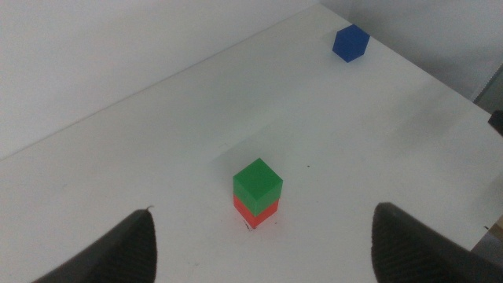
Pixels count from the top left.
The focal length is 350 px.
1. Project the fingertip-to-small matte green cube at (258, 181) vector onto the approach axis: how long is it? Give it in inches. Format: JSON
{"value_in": 13}
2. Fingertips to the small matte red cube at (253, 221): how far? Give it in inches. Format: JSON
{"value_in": 17}
